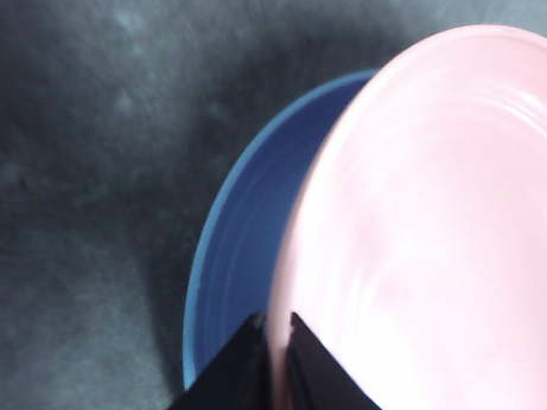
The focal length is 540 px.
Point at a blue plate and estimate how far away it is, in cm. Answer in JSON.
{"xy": [237, 248], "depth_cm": 17.8}
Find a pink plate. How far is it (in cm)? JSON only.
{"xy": [462, 254], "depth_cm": 16.4}
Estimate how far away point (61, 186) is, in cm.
17.5
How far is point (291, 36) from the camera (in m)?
0.225
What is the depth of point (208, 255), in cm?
16.5
